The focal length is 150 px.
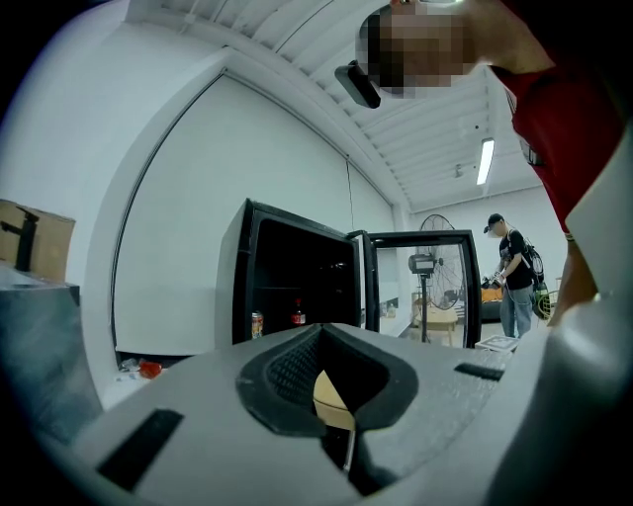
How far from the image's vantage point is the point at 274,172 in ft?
3.406

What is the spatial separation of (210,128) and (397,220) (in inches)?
135.07

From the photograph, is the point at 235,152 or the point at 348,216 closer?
the point at 235,152

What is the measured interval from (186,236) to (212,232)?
0.445ft

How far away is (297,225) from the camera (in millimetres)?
350

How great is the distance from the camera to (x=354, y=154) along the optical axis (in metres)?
1.895

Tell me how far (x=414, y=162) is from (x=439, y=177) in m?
0.813

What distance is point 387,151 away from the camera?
81.76 inches

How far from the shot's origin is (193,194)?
25.21 inches

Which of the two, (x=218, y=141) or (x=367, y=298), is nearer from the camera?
(x=367, y=298)

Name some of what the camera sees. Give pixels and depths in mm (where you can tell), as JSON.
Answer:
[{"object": "person", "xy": [514, 276]}, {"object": "can", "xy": [257, 325], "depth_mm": 435}, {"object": "fan", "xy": [425, 265], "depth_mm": 430}, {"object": "small bottle", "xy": [298, 317], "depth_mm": 537}, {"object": "black fridge", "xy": [292, 283]}]

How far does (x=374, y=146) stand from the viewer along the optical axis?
6.609 ft

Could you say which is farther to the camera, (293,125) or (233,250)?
(293,125)

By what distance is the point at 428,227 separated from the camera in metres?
1.058

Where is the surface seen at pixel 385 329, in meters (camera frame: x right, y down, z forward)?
(0.219, 0.250, 0.428)

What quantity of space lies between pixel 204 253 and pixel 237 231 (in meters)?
0.571

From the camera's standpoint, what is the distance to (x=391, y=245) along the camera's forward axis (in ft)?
1.490

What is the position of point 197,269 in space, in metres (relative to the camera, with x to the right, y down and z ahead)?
(-0.602, 0.084, 0.629)
